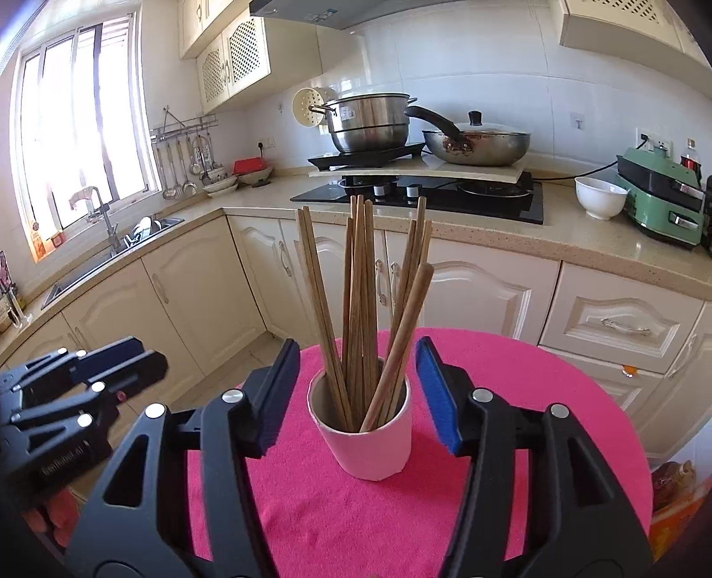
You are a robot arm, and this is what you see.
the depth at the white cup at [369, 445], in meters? 0.168 m
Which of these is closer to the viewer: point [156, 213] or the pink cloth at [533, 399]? the pink cloth at [533, 399]
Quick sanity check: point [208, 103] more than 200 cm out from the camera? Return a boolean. false
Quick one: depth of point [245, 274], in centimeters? 122.6 cm
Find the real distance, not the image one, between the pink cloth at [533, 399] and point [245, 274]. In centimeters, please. 123.5 cm
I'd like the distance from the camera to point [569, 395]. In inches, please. 9.2 in
